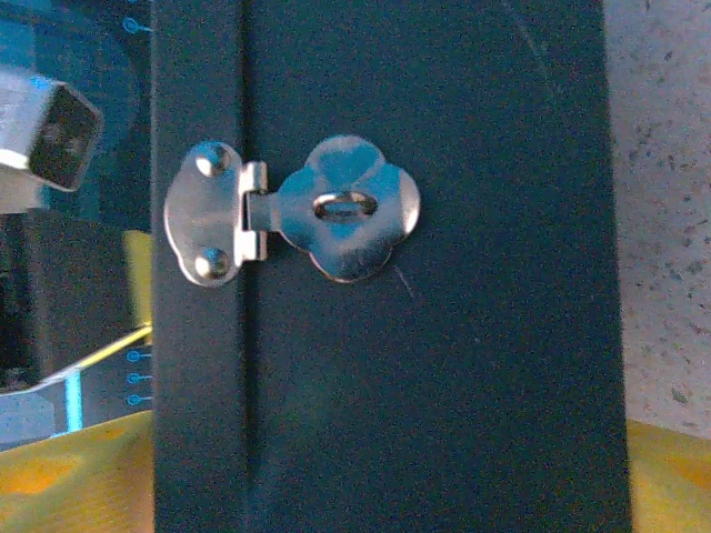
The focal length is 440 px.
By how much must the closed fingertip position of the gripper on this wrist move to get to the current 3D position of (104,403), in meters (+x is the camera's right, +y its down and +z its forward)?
(-0.386, 0.168, 0.564)

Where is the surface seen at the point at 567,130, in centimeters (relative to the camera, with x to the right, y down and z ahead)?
(3.1, -2.1, 6.3)

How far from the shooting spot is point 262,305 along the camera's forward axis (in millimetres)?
66

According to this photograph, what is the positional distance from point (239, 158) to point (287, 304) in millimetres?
23

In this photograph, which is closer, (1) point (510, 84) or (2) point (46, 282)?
(1) point (510, 84)

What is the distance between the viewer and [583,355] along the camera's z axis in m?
0.063

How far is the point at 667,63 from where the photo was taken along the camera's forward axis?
4.63 inches

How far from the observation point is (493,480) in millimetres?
63

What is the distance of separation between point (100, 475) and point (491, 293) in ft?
0.221

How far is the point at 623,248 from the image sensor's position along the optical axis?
0.422ft

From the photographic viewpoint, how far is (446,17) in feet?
0.213

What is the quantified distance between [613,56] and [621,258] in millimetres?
62

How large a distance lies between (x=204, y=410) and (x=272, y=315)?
17 mm

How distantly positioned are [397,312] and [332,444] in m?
0.022

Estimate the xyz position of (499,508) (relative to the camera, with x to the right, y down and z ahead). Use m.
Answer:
(0.021, 0.035, 0.063)

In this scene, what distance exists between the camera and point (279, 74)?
66mm

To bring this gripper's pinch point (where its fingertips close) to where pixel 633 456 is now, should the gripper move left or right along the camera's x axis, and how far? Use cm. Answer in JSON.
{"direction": "right", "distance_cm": 4.2}

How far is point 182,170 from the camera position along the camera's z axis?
6.3 centimetres

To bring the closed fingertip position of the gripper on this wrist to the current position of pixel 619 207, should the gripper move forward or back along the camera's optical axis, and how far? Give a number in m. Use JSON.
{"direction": "forward", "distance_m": 0.036}

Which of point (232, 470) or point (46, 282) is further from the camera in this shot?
point (46, 282)

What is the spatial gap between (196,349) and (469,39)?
0.062 m

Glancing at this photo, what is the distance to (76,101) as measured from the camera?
19.4cm

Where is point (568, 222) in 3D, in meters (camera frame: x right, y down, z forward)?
(0.031, -0.007, 0.063)

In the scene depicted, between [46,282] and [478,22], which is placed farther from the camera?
[46,282]

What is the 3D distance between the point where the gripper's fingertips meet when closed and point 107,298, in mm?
108
